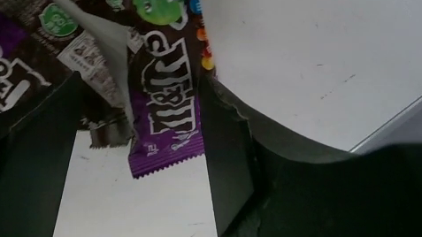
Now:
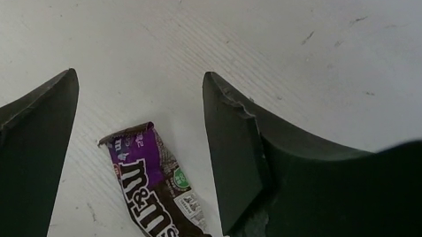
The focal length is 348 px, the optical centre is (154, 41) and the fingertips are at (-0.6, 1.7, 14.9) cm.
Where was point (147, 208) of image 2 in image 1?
[14, 89]
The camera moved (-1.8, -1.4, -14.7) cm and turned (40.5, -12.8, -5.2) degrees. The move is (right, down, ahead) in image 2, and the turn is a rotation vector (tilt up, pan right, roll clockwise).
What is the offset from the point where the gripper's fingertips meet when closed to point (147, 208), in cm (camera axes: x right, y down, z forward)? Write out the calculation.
In image 1: (14, 89)
Lens distortion: small
Corrected for the turn = (14, 89) rotated by (-40.5, 12.8, 5.2) degrees = (42, 394)
Shift in y = 394 - 208 = 186 px
Pixels from centre = 394 - 41 = 353 px
Depth = (focal length * move down - pixels from centre * move ahead) / shift = (348 * (-1.4) - 353 * (-14.7)) / 186 = (-487.2 - (-5189.1)) / 186 = 4701.9 / 186 = 25.3 cm
Right of the camera = (x - centre x) * depth / focal length = (147 - 154) * 25.3 / 348 = -0.5 cm
Down from the camera = (y - centre y) * depth / focal length = (208 - 41) * 25.3 / 348 = 12.1 cm
From the fingertips = (right, down, depth) - fingertips = (-0.5, 12.1, 25.3) - (-0.6, 1.7, 14.9) = (0.1, 10.4, 10.4) cm
Between the fingers? no
